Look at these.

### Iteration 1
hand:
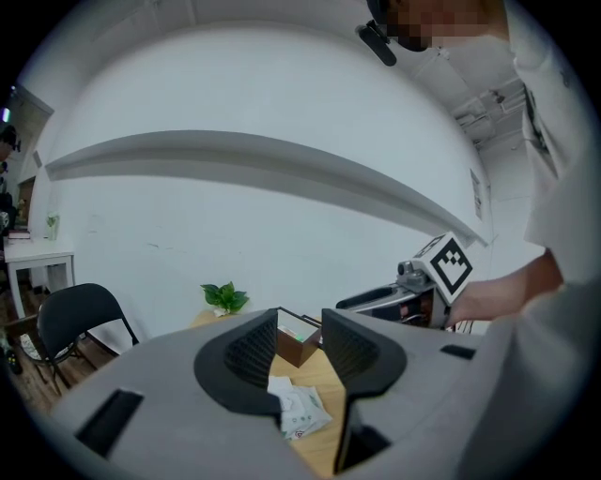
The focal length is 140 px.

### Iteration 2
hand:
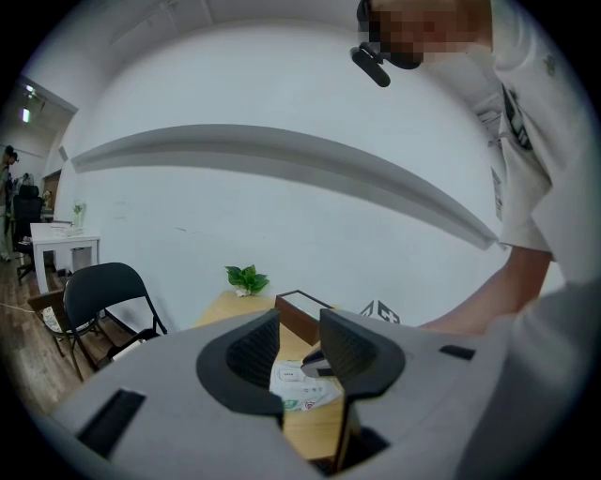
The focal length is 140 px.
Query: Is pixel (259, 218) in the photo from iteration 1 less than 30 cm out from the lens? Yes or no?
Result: No
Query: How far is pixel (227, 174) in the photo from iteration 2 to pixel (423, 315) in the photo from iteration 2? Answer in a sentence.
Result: That's roughly 160 cm.
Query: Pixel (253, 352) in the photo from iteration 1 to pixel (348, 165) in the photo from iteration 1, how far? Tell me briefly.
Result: About 69 cm, straight-line.
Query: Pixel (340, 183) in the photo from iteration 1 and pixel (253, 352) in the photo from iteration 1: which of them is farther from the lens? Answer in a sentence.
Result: Pixel (340, 183) in the photo from iteration 1 is the farther one.
